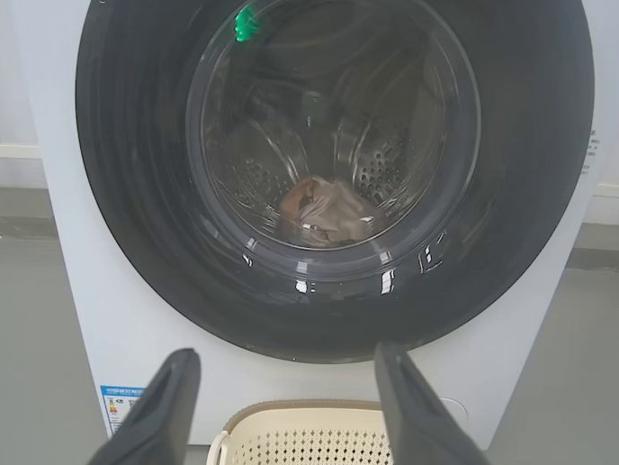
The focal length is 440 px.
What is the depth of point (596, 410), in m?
0.758
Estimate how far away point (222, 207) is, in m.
0.485
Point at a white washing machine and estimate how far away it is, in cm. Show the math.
Position in the image: (318, 125)
Edges: (52, 205), (586, 205)
Size in the image = 586 - 52 = 534 px
True size ≈ 56.4 cm
Depth = focal length × true size / size in the image = 440 × 56.4 / 534 = 46.5 cm
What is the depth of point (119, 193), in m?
0.418
